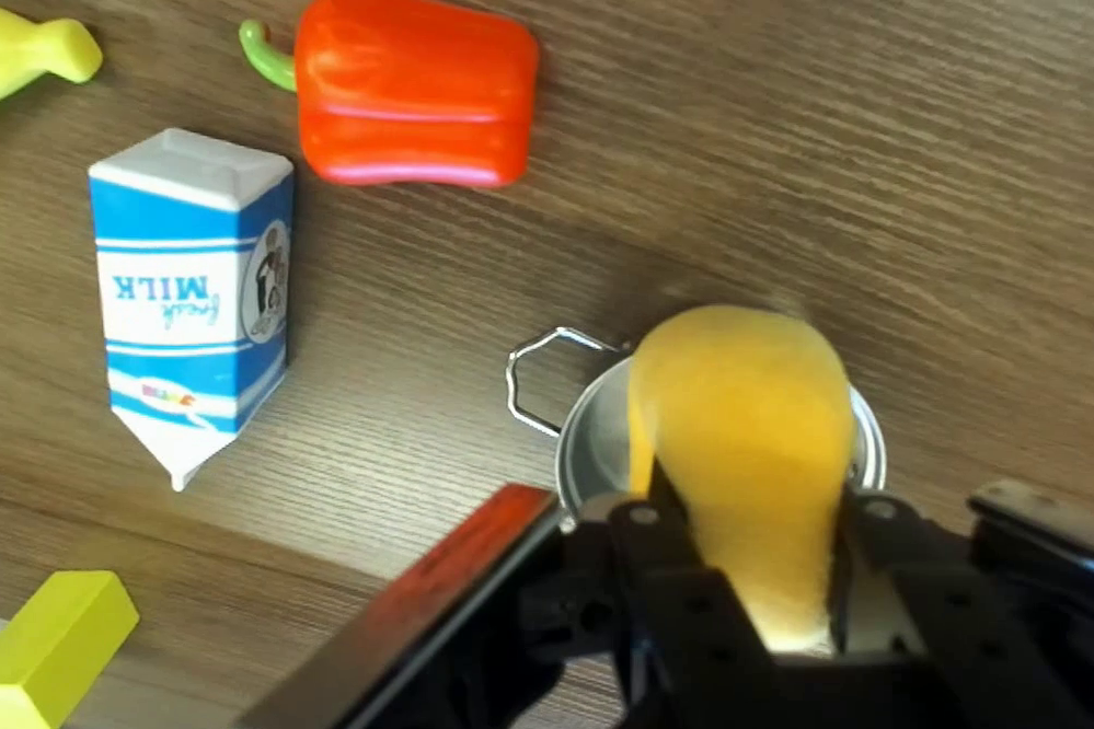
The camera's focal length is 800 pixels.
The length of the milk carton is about 9.5 cm.
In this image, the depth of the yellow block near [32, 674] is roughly 30.0 cm.
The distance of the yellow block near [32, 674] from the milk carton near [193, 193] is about 21.2 cm.
